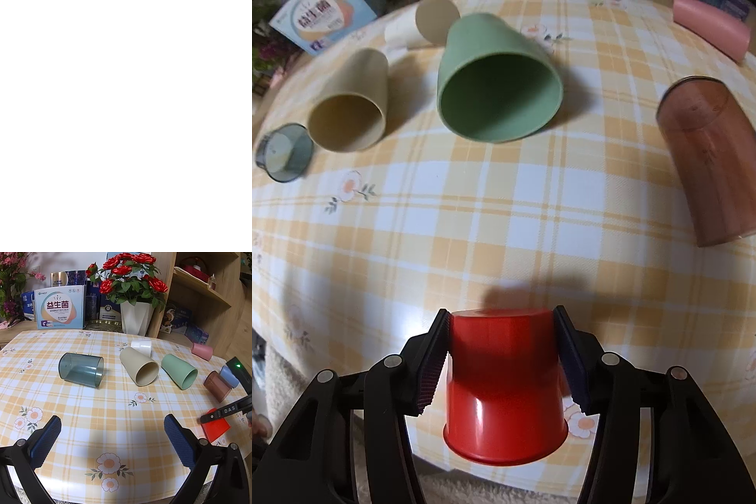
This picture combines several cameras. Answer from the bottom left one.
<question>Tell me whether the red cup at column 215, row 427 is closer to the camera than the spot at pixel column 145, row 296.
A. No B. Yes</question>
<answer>B</answer>
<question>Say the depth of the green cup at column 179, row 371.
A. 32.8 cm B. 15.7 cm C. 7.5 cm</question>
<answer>A</answer>
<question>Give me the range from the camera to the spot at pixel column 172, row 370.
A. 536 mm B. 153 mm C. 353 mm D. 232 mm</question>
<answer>C</answer>
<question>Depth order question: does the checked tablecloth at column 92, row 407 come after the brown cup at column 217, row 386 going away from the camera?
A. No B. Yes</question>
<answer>A</answer>
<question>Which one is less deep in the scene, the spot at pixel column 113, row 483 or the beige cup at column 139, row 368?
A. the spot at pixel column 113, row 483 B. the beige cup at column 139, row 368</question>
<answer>A</answer>
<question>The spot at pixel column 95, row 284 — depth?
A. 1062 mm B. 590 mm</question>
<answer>B</answer>
